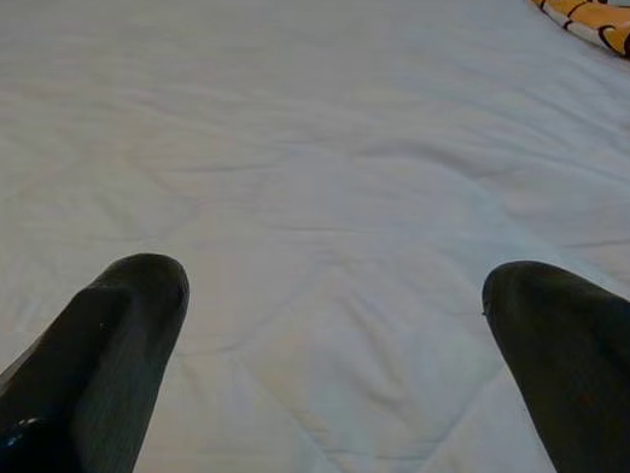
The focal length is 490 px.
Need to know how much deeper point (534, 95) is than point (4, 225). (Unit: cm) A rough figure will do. 12 centimetres.
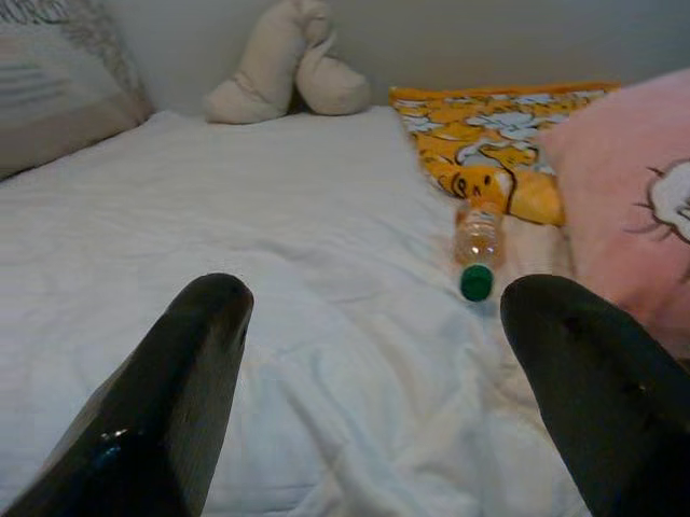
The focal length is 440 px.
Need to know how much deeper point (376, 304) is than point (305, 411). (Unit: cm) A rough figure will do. 9 centimetres.
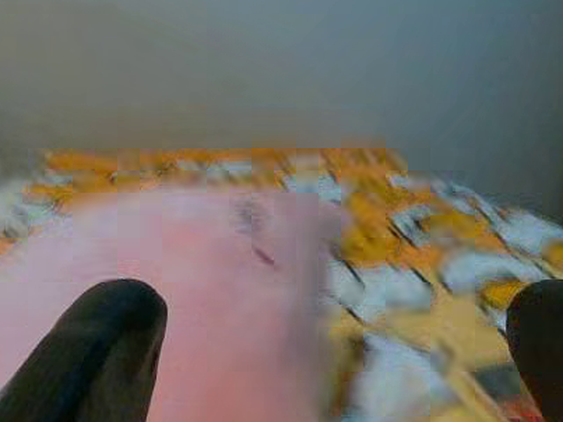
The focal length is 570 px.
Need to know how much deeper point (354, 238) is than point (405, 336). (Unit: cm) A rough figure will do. 27 centimetres.
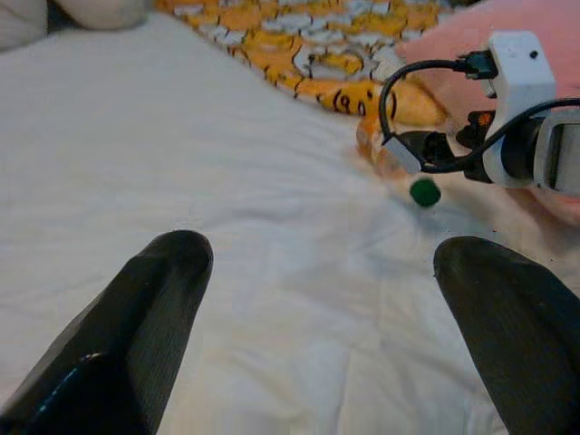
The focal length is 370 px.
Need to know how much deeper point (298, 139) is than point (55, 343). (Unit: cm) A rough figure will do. 48 centimetres.
